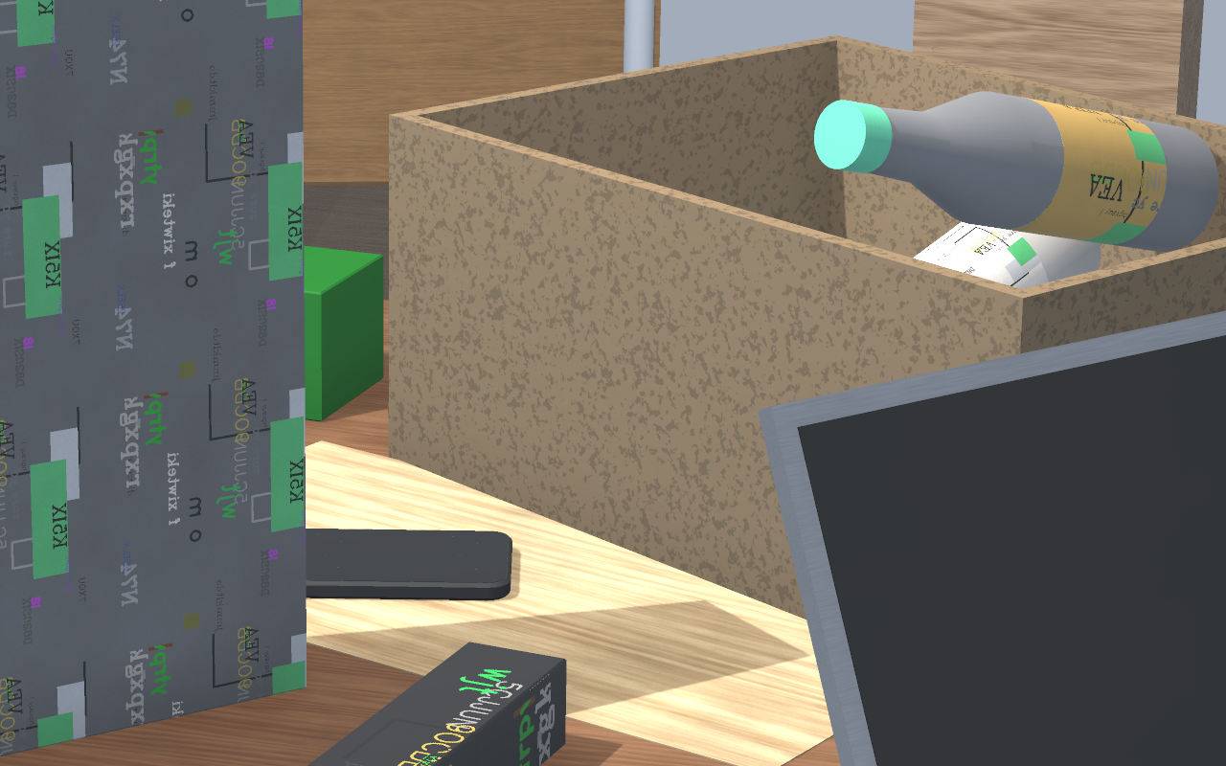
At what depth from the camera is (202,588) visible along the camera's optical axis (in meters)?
1.473

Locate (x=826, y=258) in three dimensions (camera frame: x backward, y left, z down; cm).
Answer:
(-154.8, -8.9, -5.2)

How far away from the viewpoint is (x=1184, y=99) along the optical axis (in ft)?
9.960

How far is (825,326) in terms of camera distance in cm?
155.6

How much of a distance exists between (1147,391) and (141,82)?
1.291 feet

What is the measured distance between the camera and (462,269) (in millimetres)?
1731

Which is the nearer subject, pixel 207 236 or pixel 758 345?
pixel 207 236

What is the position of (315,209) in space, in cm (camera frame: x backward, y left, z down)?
(-573.6, 45.9, -26.8)

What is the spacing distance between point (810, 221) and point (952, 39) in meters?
1.103

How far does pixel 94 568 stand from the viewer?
1.443 meters

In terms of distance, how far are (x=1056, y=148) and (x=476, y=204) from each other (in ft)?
0.880

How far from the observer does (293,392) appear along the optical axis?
4.835ft

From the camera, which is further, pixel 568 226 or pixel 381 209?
pixel 381 209

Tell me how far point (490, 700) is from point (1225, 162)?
531 mm

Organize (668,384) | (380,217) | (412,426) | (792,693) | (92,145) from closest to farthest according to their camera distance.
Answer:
(92,145) → (792,693) → (668,384) → (412,426) → (380,217)

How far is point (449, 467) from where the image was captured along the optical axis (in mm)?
1767

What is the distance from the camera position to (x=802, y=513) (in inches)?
50.11

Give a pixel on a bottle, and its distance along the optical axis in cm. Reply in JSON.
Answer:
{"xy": [1034, 167], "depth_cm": 164.6}
